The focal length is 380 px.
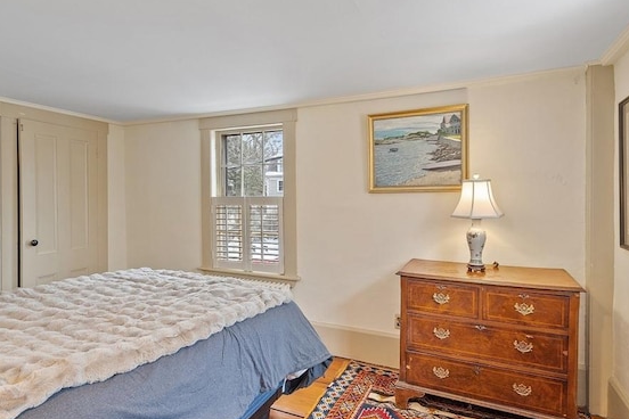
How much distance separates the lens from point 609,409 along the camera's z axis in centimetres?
235

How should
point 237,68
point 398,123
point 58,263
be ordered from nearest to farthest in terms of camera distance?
point 237,68
point 398,123
point 58,263

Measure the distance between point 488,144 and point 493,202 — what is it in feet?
1.47

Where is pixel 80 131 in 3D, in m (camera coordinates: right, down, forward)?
(-2.36, -0.79, 3.73)

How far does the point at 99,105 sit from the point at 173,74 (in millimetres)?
1307

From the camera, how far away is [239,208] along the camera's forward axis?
3.68 meters

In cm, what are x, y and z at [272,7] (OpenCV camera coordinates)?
(-18, -89, 163)

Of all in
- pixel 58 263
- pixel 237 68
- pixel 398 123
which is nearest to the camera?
pixel 237 68

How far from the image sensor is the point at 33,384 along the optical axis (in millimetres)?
1157

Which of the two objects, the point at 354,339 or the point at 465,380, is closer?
the point at 465,380

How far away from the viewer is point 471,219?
2546mm

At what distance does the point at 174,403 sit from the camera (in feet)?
4.67

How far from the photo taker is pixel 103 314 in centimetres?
187

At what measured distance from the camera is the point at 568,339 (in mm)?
2084

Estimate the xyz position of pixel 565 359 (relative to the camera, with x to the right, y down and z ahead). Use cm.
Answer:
(137, 82, 209)

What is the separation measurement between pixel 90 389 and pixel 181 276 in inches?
60.1

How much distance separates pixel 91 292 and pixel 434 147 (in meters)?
2.57

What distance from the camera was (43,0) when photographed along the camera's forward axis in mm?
1548

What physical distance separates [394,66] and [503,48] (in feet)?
2.04

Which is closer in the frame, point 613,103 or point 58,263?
point 613,103

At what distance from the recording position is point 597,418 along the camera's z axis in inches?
93.8

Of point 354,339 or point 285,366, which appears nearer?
point 285,366

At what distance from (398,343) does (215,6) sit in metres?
2.65
